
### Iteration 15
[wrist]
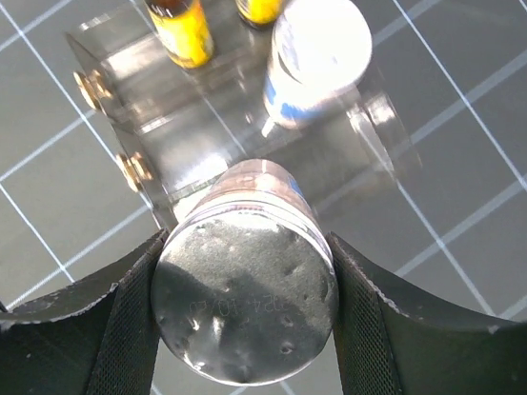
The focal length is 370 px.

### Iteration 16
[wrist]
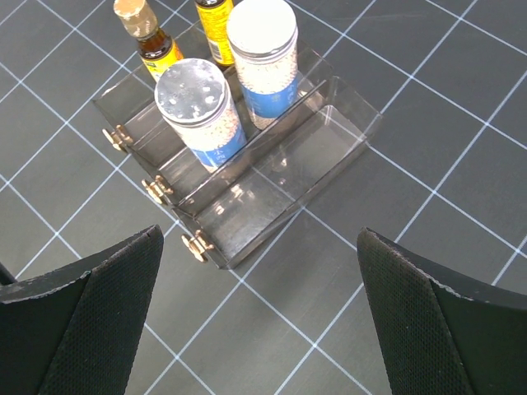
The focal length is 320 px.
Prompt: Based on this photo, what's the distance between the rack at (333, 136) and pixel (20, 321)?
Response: 14.4 inches

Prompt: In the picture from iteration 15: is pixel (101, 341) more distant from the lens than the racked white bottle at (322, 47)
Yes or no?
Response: no

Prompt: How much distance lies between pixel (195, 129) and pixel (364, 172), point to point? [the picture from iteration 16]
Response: 8.3 inches

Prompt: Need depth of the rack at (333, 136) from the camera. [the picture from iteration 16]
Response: 15.4 inches

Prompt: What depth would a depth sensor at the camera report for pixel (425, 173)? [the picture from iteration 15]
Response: 15.1 inches

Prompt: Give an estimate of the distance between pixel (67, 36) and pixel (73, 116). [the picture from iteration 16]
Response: 5.1 inches

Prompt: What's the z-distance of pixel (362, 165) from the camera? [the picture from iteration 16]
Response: 14.9 inches

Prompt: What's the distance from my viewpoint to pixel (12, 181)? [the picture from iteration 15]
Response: 14.3 inches

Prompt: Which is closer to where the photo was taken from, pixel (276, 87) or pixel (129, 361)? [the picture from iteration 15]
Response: pixel (129, 361)

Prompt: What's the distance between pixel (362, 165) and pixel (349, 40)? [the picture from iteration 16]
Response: 6.7 inches

